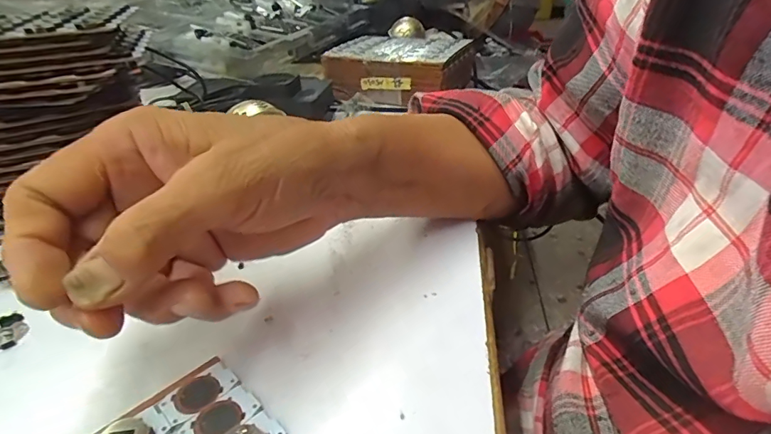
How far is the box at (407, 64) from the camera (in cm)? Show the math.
Endpoints: (323, 73), (474, 65)
Real span ≈ 18.1 cm
Apparent span = sqrt((474 - 323)^2 + (73 - 65)^2) = 151 px
Focal length ≈ 450 px
Distance from the camera = focal length * real span / apparent span = 450 * 18.1 / 151 = 53.9 cm
